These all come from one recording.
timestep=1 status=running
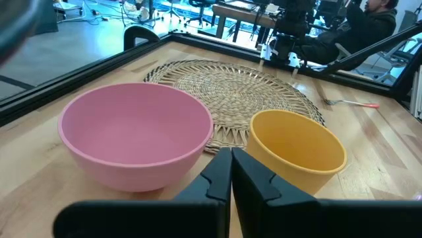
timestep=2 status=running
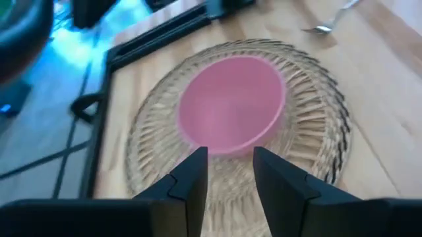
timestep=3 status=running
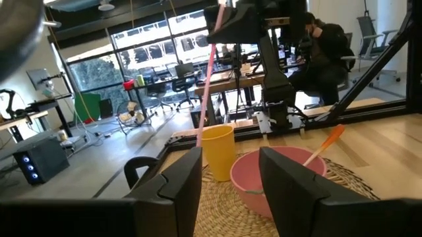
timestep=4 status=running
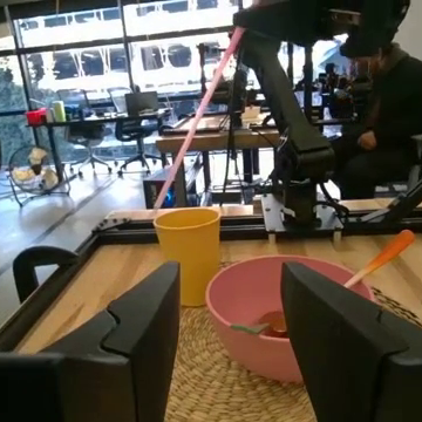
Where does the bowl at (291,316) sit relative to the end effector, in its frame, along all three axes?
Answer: right by 0.5 inches, down by 0.1 inches, back by 0.6 inches
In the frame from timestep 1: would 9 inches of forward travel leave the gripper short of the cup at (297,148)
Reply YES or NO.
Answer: NO
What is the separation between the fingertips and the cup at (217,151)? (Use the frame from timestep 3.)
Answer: 13.5 inches
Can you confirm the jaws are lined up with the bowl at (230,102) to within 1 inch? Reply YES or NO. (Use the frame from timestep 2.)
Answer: NO
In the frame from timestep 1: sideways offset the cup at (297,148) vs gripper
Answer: right by 3.0 inches
